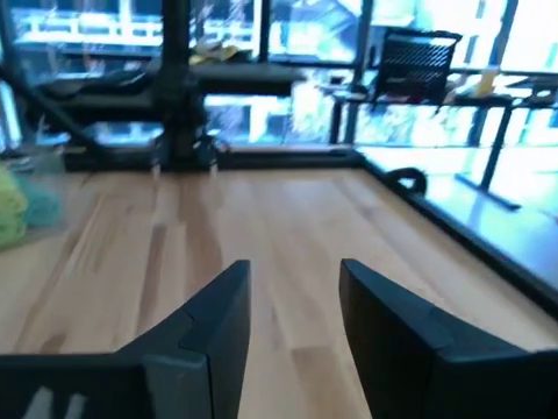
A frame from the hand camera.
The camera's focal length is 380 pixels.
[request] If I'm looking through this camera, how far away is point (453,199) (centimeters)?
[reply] About 299.8 cm.
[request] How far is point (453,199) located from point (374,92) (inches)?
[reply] About 48.5 in.
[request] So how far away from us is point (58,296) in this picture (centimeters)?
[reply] About 36.2 cm.
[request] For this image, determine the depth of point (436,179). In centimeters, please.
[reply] About 342.2 cm.
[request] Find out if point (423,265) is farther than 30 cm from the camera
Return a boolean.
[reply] True
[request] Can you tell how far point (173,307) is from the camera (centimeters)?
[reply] About 36.1 cm.
